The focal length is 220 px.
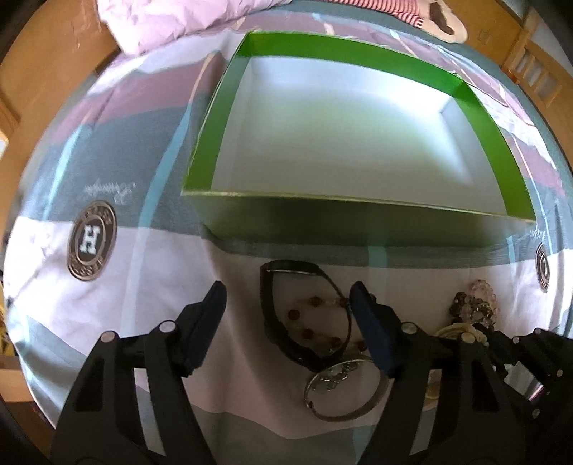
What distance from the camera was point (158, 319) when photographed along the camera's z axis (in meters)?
0.13

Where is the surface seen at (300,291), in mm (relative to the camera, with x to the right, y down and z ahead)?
(10, 44, 149)

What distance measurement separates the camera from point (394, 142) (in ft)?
0.66

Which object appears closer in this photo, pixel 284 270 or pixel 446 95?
pixel 284 270

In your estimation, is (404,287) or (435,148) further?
(435,148)

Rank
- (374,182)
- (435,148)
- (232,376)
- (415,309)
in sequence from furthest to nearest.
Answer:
(435,148) → (374,182) → (415,309) → (232,376)

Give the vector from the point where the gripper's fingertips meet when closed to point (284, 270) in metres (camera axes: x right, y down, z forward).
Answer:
(-0.001, -0.006, 0.017)

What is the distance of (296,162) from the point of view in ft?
0.60

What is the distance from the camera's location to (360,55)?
18.0 centimetres

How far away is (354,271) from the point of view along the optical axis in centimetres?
15.4

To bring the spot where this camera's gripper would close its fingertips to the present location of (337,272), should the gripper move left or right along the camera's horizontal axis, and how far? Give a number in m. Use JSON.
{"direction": "right", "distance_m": 0.037}

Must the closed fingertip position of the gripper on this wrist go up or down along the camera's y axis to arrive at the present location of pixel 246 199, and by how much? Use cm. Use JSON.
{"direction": "up", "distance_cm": 4.7}

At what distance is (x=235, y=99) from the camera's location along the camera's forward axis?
0.539ft

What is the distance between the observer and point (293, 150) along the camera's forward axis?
18.9 centimetres

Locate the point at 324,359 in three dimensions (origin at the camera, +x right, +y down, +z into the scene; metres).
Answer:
(0.025, 0.085, 0.123)

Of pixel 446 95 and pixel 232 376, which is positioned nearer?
pixel 232 376

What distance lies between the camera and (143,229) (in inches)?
6.22

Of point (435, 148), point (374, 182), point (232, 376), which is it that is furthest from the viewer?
point (435, 148)

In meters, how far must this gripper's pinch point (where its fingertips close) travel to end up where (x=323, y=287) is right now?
0.03

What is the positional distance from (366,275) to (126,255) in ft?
0.64

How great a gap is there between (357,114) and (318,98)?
4.8cm

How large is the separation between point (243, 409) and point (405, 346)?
0.401ft

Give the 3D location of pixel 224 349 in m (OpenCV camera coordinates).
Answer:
(-0.043, 0.083, 0.131)

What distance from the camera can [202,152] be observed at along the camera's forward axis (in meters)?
0.11

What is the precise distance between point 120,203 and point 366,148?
0.24 metres

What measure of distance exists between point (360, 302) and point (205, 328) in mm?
71

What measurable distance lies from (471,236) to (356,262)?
10.4 cm
